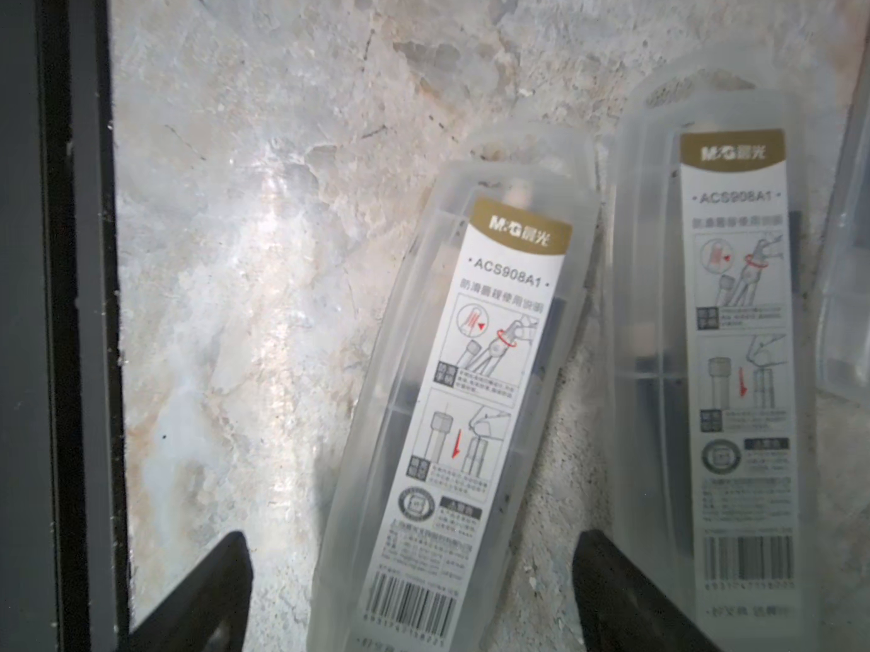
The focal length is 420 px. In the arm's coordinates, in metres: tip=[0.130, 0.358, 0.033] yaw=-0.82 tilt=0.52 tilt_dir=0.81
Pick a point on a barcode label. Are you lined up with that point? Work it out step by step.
Barcode label: at (411, 605)
Spot straight below the gripper: (407, 533)
Gap right in the image ≈ 0.001 m
Gap up in the image ≈ -0.017 m
Image right, in the arm's axes = (cos(yaw), sin(yaw)) = (cos(-0.82), sin(-0.82)) = (0.682, -0.731)
Image up, in the arm's axes = (-sin(yaw), cos(yaw)) = (0.731, 0.682)
Move = gap right * image right + gap up * image up = 0.001 * (0.682, -0.731) + (-0.017) * (0.731, 0.682) = (-0.012, -0.012) m
New position = tip + move = (0.130, 0.358) + (-0.012, -0.012) = (0.118, 0.346) m
Length of the move = sqrt((-0.012)^2 + (-0.012)^2) = 0.017 m
Lined up (within 0.02 m)? 0.017 < 0.02, so yes
